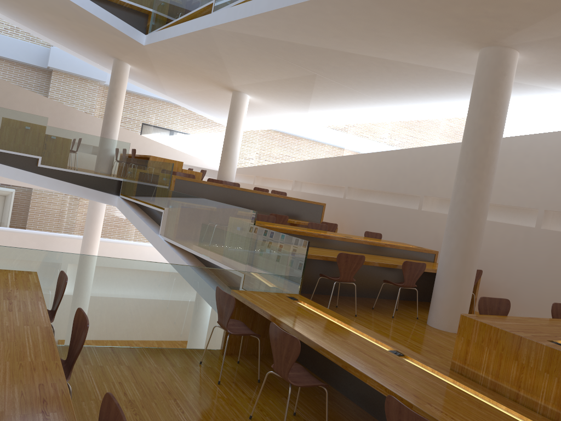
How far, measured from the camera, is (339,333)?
3.65 m

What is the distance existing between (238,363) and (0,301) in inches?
82.3

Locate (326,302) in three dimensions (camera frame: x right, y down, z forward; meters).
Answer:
(0.56, 1.12, 5.89)

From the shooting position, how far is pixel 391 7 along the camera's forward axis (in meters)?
5.05

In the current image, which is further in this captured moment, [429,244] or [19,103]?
[19,103]

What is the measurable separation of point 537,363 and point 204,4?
23.6 ft

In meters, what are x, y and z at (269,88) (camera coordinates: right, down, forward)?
(-0.23, -2.62, 10.44)

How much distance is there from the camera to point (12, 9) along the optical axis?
11.7 m

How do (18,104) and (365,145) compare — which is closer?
(365,145)

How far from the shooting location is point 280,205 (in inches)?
364

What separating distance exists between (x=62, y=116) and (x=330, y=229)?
8845mm

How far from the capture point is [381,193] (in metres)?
9.83

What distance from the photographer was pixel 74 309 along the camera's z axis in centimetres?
402

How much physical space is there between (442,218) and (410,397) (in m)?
5.93

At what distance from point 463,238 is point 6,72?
12.7 m

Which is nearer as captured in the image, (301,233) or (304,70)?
(301,233)

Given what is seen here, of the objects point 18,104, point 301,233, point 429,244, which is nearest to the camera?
point 301,233

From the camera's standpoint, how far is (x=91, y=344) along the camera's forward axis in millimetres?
4105

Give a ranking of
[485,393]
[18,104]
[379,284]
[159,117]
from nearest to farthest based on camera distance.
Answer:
[485,393], [379,284], [18,104], [159,117]

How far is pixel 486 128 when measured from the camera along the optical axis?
17.9 feet

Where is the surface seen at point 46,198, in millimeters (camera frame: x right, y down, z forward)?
(-6645, -335, 13817)

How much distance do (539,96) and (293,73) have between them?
402cm

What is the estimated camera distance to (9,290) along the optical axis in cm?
319
